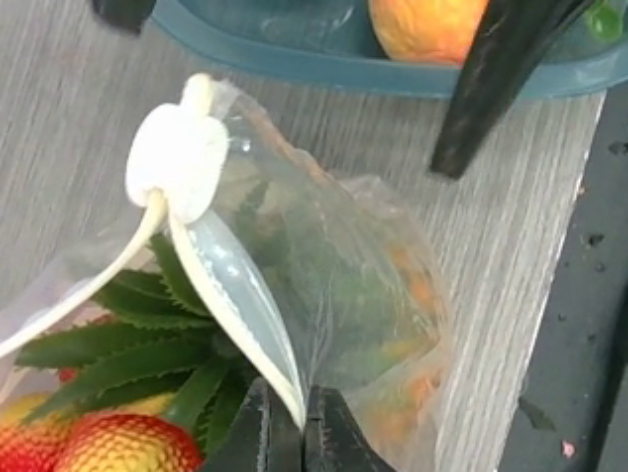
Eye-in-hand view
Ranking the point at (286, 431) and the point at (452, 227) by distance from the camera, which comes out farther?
The point at (452, 227), I'd say.
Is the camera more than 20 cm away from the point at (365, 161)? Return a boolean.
true
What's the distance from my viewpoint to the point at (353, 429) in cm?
11.7 cm or so.
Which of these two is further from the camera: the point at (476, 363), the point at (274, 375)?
It's the point at (476, 363).
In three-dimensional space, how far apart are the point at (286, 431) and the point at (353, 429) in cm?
It comes to 1.1 cm.
